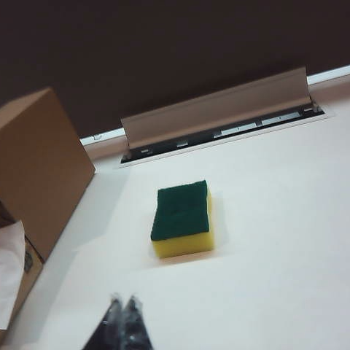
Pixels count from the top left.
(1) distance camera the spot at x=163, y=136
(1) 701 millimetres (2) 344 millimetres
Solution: 1
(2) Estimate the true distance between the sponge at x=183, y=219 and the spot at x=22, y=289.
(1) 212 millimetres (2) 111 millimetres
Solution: 1
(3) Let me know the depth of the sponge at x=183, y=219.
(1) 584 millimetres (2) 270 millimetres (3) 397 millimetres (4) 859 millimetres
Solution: 3
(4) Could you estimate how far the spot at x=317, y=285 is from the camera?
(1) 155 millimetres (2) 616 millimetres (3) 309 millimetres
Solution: 3
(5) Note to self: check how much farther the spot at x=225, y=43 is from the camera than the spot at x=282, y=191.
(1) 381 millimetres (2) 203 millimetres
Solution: 2
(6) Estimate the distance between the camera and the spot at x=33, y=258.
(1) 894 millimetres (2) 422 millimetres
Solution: 2
